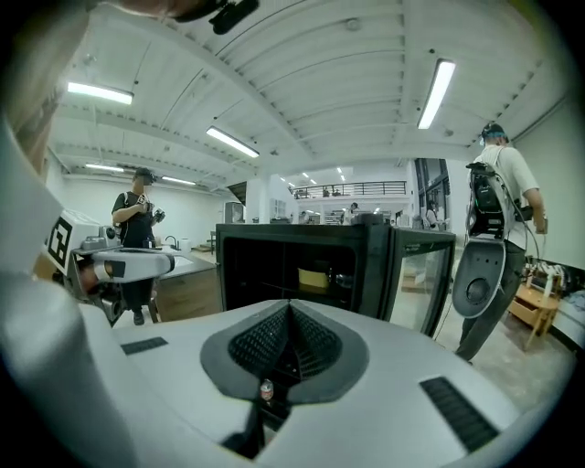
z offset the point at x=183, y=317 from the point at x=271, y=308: 65.4 centimetres
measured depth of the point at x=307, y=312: 8.7 centimetres
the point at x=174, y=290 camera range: 71.2 centimetres
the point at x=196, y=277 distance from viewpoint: 87.3 centimetres
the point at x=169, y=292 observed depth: 68.1 centimetres
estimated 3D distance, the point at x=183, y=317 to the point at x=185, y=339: 118.5 centimetres
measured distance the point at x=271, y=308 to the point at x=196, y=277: 109.2 centimetres
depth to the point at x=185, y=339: 4.2 centimetres
